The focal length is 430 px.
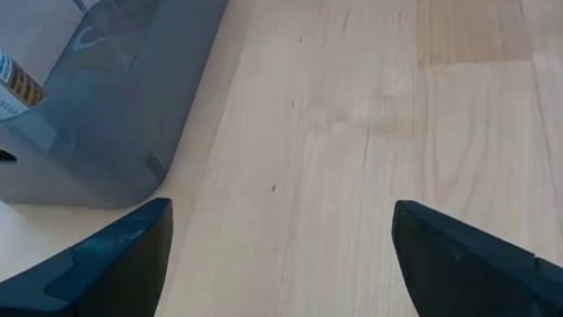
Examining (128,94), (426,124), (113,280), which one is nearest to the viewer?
(113,280)

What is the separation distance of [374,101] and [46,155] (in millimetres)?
146

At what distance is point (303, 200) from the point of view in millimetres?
186

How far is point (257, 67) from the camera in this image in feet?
0.777

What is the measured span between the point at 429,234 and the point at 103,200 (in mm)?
154

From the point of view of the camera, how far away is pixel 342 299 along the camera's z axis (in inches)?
6.34

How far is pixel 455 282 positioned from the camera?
82 mm

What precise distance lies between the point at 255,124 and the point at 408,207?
0.124m

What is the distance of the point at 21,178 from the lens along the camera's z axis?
184 millimetres

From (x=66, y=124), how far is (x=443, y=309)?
0.135 m

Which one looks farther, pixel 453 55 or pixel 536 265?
pixel 453 55

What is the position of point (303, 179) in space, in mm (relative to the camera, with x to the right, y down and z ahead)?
(9, 9, 192)

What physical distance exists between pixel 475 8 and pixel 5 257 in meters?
0.270

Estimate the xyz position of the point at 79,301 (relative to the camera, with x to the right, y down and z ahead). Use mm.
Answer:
(-30, 21, 61)

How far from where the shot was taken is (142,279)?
0.086 metres

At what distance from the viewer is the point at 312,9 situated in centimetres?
25.2

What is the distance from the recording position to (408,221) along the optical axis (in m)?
0.099

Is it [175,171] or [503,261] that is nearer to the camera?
[503,261]

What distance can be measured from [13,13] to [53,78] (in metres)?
0.048

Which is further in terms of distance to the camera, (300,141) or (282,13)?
(282,13)

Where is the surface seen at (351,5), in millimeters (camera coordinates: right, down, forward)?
(39, -87, 246)

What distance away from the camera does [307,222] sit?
18.0 centimetres

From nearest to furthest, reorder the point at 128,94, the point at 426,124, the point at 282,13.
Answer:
1. the point at 128,94
2. the point at 426,124
3. the point at 282,13
